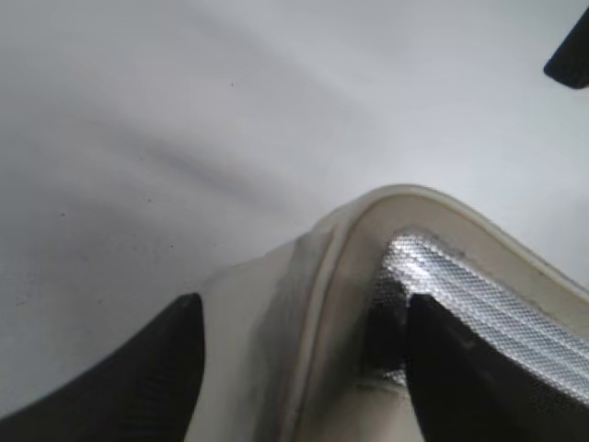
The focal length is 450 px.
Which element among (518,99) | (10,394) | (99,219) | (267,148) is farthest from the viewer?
(518,99)

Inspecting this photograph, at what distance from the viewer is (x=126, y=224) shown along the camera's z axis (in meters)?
0.242

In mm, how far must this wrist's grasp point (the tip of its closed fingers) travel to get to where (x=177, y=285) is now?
139

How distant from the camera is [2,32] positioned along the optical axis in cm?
24.6

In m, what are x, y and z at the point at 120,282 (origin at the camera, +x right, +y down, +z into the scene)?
(-0.089, 0.039, 0.234)

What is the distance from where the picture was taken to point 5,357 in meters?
0.209

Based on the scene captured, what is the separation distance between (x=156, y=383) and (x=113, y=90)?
0.696 ft

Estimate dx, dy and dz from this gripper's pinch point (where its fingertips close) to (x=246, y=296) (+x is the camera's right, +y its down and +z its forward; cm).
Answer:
(-2.9, 1.5, 13.0)

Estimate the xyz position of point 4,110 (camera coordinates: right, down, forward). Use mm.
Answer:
(-150, -50, 236)

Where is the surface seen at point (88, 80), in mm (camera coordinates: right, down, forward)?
(-115, -70, 254)

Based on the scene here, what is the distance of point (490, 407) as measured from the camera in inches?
2.87

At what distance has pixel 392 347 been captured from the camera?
127mm

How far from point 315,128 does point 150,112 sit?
102mm

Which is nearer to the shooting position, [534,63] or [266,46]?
[266,46]

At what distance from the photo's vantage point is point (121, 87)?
25.9 centimetres

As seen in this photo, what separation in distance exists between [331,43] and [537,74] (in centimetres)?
18.2

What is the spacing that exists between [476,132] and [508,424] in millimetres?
303

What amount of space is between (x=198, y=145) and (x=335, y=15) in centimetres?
14.3

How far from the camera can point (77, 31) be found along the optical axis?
0.851 feet

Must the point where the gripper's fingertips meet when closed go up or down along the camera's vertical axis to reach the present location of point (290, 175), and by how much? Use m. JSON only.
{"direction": "up", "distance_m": 0.054}

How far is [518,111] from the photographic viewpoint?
0.357m

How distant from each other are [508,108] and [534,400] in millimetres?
327

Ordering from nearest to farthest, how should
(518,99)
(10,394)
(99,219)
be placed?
(10,394) < (99,219) < (518,99)

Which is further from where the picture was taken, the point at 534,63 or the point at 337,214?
the point at 534,63

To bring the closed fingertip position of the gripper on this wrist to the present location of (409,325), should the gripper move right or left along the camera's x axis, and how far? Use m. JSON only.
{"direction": "right", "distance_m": 0.026}

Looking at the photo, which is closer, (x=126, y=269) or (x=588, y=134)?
(x=126, y=269)

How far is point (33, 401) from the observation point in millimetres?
209
